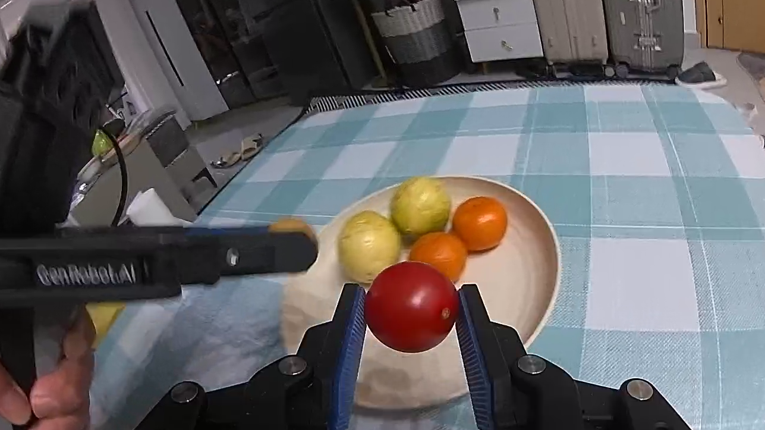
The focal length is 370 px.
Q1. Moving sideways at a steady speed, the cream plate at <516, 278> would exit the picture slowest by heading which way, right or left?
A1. left

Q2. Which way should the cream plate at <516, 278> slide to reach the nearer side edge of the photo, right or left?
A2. right

